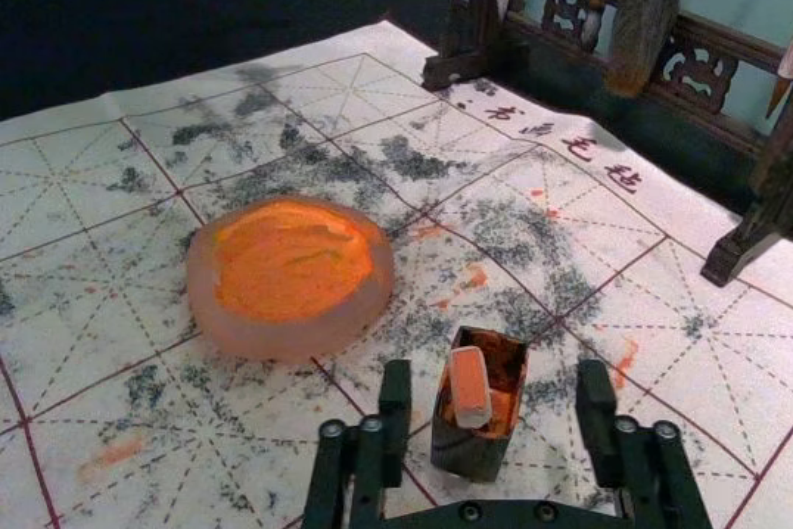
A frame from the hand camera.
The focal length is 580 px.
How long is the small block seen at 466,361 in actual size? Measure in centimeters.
2.4 centimetres
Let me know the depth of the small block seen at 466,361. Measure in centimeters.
17.4 centimetres
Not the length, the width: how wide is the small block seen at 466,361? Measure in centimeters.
1.1 centimetres
